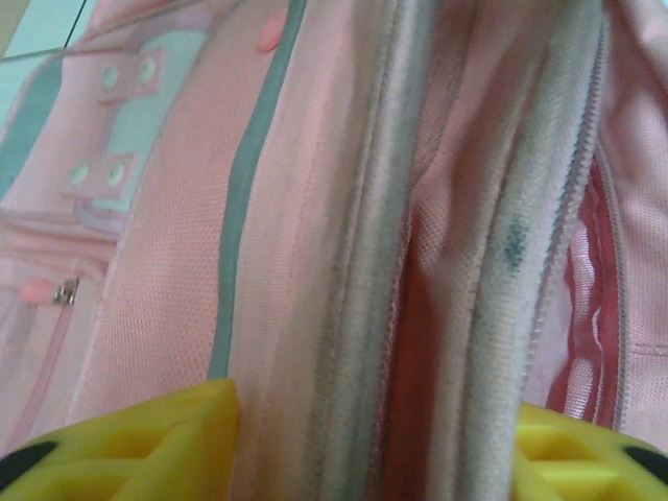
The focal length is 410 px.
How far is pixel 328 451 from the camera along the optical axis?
7.1cm

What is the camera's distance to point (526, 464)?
6.0cm

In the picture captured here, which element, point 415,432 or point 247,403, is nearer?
point 415,432

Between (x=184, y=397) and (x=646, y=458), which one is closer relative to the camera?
(x=646, y=458)

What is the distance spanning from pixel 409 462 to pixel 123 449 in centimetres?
4.9

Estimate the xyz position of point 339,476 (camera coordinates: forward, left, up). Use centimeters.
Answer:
(7.0, -0.1, -3.8)

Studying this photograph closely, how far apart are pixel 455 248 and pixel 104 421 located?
69 millimetres

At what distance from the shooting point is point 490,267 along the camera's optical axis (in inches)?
2.62

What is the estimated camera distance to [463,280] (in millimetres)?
69

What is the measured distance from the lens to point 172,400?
80 millimetres

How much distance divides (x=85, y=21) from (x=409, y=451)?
492mm

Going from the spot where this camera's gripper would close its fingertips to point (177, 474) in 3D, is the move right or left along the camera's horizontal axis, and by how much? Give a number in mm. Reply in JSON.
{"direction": "left", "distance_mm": 24}

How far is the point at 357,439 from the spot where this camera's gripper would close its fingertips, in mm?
23

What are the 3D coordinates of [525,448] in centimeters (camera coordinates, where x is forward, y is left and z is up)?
(7.2, -3.4, -3.4)

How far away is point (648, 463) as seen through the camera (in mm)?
60

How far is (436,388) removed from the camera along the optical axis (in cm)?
6.8

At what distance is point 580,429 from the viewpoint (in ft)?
0.229

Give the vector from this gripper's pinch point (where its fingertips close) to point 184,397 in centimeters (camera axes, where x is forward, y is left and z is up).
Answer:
(-1.2, 3.1, 0.5)

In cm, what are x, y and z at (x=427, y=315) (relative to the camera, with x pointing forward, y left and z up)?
(7.5, -1.7, -1.1)

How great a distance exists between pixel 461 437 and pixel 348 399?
0.020m

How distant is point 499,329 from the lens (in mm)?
63

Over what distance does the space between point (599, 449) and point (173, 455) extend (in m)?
0.066

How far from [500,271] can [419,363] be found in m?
0.022
